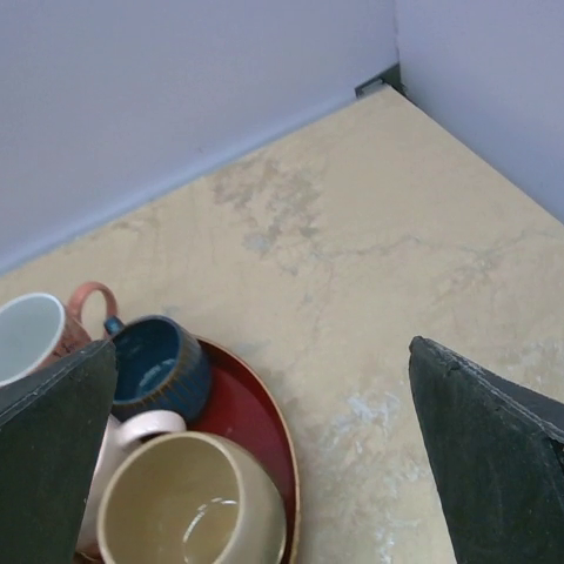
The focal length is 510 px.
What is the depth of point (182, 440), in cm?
29.9
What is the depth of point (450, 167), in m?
0.499
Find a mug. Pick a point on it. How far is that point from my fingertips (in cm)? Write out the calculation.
Where the fingertips would meet: at (256, 379), depth ≈ 14.8 cm
Mug: at (189, 510), depth ≈ 33.5 cm
Ahead = object depth − fingertip depth = 33.5 − 14.8 = 18.7 cm
Right of the fingertips ≈ -4.6 cm
Down from the fingertips ≈ 12.0 cm
Distance = √(ahead² + right² + down²) = √(18.7² + (-4.6)² + 12.0²) = 22.7 cm
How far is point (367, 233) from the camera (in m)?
0.478
